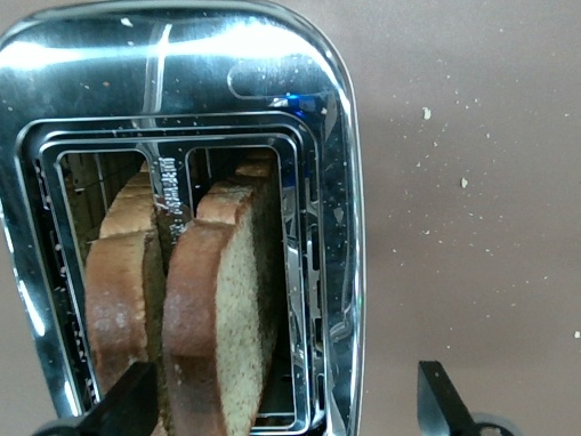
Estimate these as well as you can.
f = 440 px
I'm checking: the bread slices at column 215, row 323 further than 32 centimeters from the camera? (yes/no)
no
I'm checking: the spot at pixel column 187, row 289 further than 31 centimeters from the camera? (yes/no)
no
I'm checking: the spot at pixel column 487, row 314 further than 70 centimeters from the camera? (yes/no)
no
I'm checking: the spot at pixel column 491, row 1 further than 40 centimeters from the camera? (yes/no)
no
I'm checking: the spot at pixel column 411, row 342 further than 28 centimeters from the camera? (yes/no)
yes
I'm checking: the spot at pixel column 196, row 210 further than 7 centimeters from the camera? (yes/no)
yes
